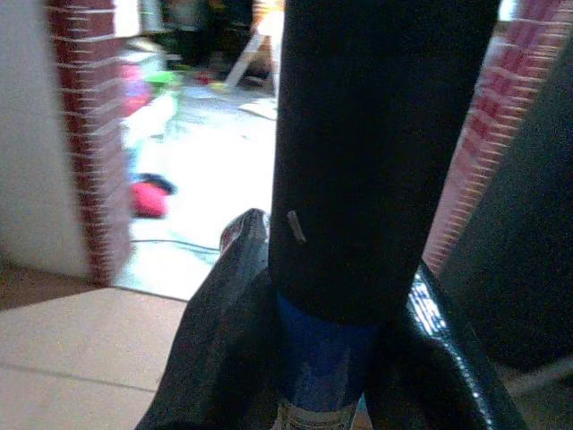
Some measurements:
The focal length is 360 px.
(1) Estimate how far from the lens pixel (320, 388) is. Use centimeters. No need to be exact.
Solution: Somewhere near 7cm.
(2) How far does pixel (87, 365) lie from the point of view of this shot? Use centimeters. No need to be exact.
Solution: That's 87cm.
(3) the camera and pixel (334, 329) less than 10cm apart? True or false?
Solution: True.
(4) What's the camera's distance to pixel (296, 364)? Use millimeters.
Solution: It's about 64mm away.
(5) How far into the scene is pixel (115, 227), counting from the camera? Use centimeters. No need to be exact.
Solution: Close to 101cm.
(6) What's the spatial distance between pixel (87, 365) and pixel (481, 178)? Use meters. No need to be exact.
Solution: I'd say 1.07m.
